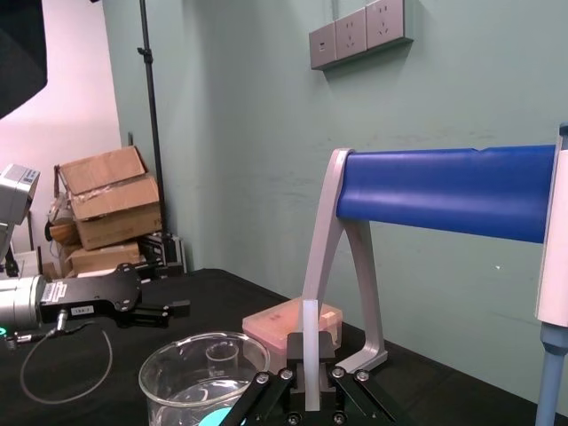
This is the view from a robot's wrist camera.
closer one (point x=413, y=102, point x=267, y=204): Point x=413, y=102
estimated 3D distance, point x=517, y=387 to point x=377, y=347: 380mm
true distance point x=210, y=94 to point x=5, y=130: 1528mm
